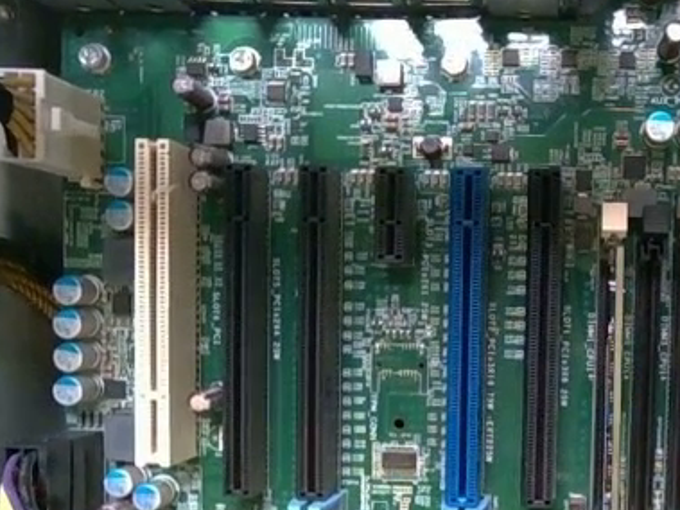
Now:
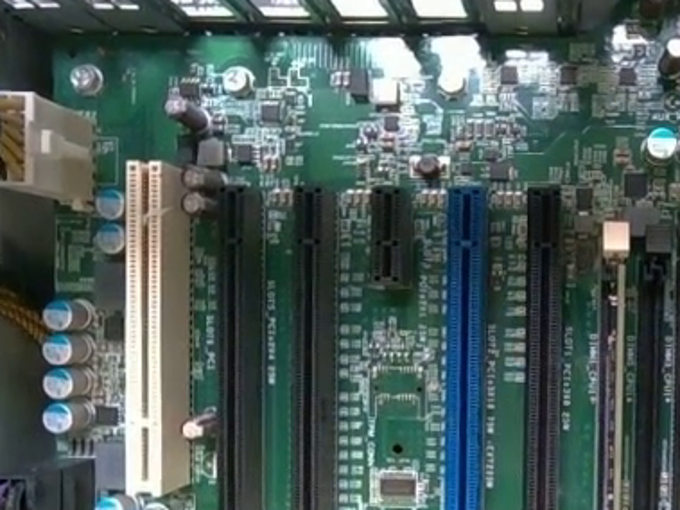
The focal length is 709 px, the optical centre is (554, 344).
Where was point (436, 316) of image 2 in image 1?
[438, 294]
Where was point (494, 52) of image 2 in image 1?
[496, 35]
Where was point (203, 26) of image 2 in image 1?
[209, 6]
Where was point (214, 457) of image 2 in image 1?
[220, 430]
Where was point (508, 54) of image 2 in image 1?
[510, 37]
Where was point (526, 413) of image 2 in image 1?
[525, 390]
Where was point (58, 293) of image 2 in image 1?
[67, 269]
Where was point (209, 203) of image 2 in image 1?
[215, 181]
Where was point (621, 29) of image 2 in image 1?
[621, 14]
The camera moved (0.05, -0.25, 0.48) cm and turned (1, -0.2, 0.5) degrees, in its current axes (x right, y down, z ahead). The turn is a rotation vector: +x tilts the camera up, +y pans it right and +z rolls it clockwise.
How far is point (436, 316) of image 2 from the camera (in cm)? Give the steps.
In image 1: (438, 294)
Lens distortion: small
Corrected for the turn = (438, 294) rotated by (-1, 0.2, -0.5) degrees = (440, 307)
Shift in y = 307 - 316 = -9 px, too small to triangulate
Depth ≈ 19.2 cm
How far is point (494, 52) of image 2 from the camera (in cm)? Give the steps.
In image 1: (496, 35)
Lens distortion: small
Corrected for the turn = (496, 35) rotated by (-1, 0.2, -0.5) degrees = (496, 50)
Shift in x = 496 - 494 = 2 px, too small to triangulate
Depth ≈ 19.0 cm
